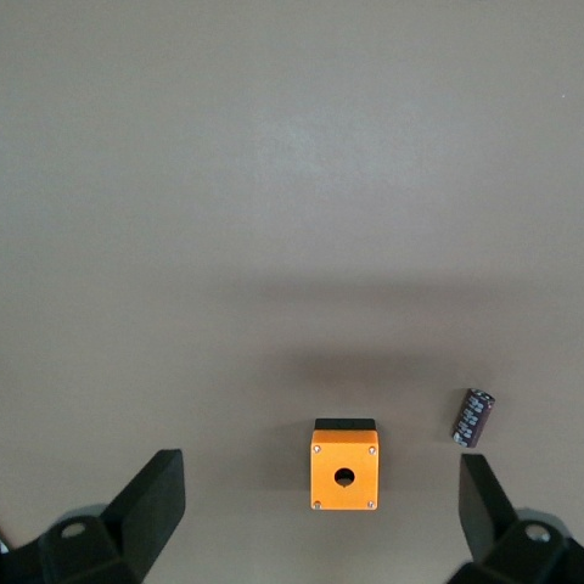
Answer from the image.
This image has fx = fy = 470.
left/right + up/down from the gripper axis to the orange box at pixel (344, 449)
It's 0.1 cm to the right and 14.4 cm down in the gripper's frame.
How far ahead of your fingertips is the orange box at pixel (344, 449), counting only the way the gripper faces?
32.2 cm ahead.
